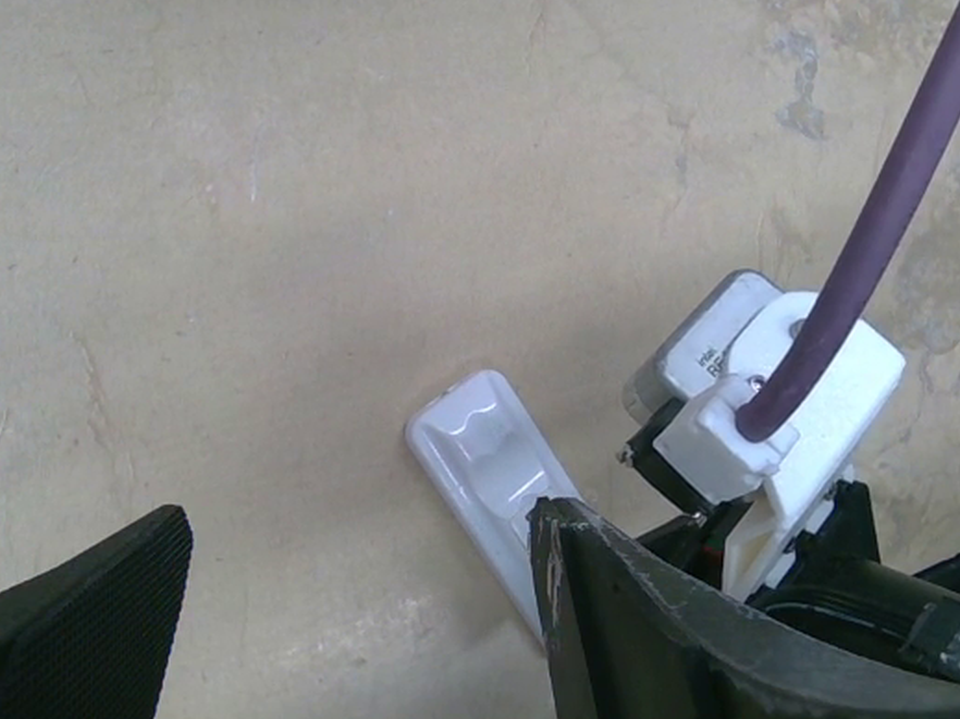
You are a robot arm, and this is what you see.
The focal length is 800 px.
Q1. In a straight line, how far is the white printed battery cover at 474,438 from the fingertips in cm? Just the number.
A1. 17

